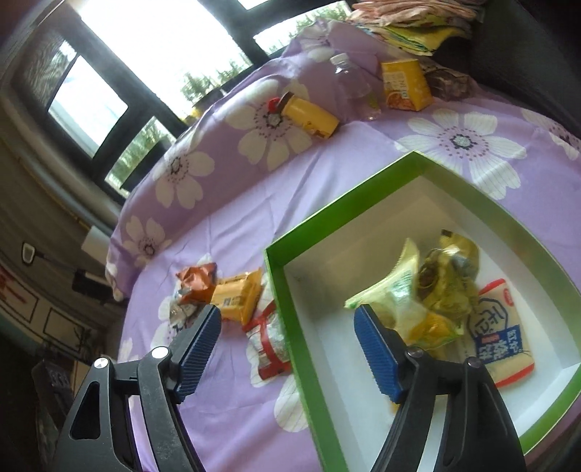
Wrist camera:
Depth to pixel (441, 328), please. About 11.5cm.
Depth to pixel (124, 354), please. About 42.8cm.
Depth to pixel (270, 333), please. About 23.4cm.
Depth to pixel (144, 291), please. About 53.9cm.
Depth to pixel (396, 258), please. About 21.7cm.
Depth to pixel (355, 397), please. About 15.9cm.
